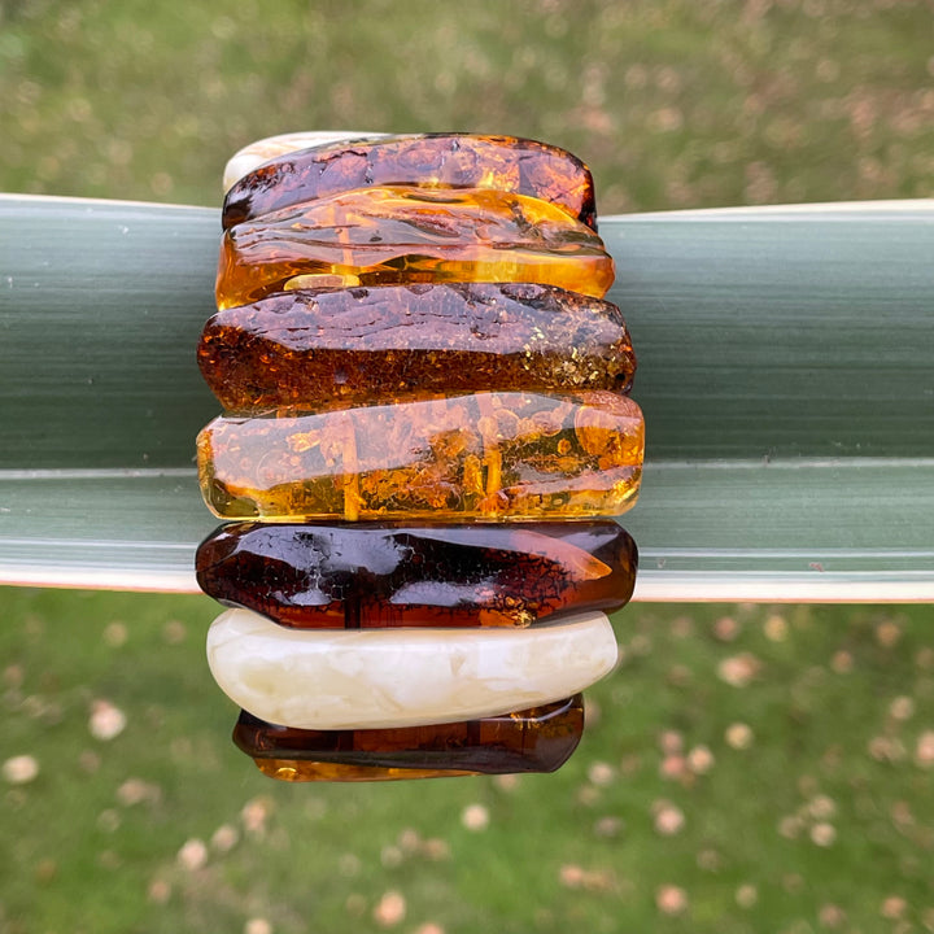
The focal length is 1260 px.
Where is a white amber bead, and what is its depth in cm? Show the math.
Pixel: (402, 668)
Endpoints: (212, 672), (612, 664)
Apparent size = sqrt((612 - 212)**2 + (672 - 664)**2) = 400 px
True size ~ 3.9 cm
Depth = focal length * true size / apparent size = 1260 * 3.9 / 400 = 12.3 cm
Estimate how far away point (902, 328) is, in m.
0.136
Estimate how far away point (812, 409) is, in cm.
13.7
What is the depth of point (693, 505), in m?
0.134
